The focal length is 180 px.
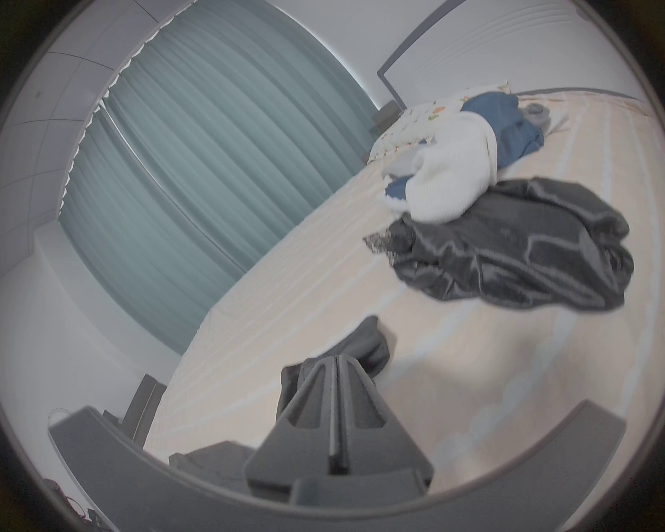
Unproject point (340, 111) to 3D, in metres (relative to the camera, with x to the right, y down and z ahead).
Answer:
(0.069, -1.181, 1.107)

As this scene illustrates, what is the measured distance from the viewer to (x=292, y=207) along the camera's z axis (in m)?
1.348

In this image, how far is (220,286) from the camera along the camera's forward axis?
149.2 cm

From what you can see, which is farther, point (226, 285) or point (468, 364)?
point (226, 285)

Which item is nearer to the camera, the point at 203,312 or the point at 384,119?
the point at 384,119

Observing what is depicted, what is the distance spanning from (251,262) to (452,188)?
1544mm

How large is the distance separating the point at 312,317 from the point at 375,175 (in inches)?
24.22

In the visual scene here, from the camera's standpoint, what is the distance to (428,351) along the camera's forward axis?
0.131 metres

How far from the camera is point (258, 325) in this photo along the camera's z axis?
1.291ft

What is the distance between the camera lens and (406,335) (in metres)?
0.157

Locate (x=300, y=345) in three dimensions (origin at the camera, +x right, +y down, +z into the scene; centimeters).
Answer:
(-4.6, 11.6, 24.7)

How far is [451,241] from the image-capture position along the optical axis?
0.452 ft

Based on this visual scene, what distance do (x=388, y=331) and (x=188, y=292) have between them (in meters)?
1.945

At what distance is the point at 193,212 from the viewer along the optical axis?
1192 millimetres

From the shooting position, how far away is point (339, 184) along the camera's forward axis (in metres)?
1.346

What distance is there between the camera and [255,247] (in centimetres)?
142.0

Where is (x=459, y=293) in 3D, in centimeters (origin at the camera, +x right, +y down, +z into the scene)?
(11.5, 2.4, 13.9)

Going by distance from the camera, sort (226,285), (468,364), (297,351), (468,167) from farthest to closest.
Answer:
(226,285), (297,351), (468,167), (468,364)

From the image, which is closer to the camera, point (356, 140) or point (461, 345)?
point (461, 345)

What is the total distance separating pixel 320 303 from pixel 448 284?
0.198 m

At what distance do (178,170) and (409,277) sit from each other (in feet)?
5.652

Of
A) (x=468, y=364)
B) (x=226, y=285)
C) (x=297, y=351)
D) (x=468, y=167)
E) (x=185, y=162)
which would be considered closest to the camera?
(x=468, y=364)

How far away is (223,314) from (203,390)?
0.446m
